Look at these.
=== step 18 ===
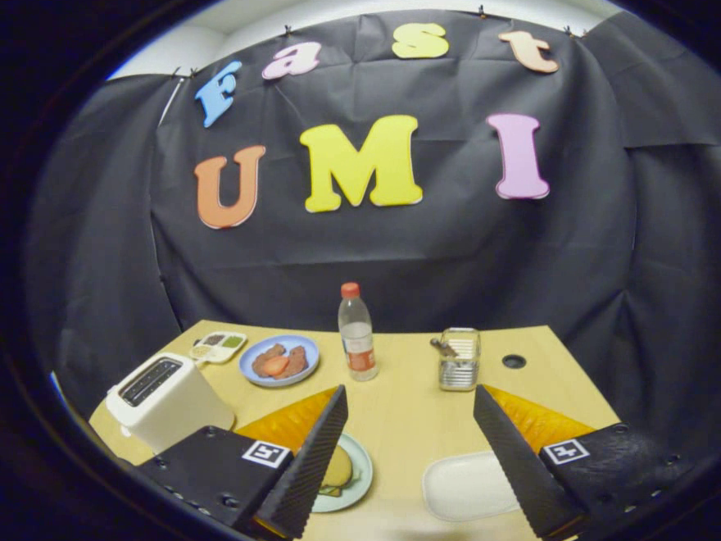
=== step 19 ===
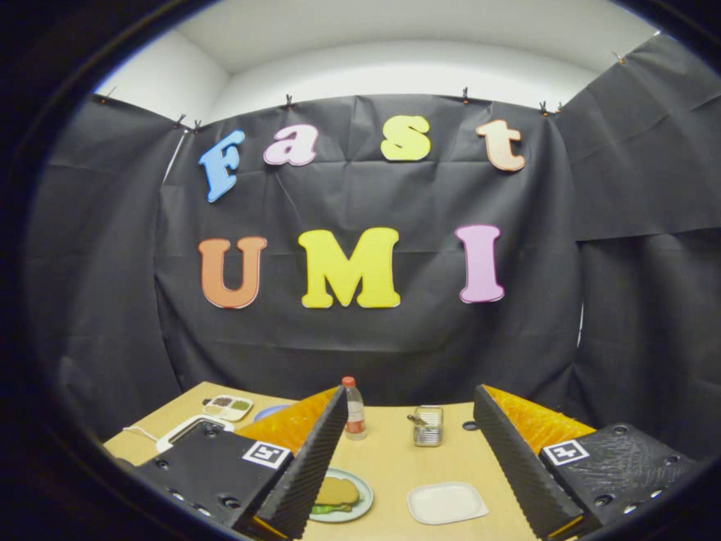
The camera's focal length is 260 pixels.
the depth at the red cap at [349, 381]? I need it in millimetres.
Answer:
594 millimetres
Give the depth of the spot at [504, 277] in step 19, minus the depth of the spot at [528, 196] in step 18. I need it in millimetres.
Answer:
215 millimetres
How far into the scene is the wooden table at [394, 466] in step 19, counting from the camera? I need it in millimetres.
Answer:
452 millimetres
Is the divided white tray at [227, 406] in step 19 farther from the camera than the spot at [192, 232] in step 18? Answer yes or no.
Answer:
No
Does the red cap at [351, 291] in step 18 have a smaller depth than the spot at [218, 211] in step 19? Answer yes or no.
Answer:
Yes
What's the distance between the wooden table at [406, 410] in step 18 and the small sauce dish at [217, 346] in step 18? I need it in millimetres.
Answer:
568 millimetres
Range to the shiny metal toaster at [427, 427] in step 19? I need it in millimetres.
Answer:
535 millimetres
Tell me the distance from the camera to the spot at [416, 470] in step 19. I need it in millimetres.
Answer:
428 millimetres
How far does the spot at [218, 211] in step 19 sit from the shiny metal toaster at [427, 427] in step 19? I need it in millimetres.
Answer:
1164 millimetres
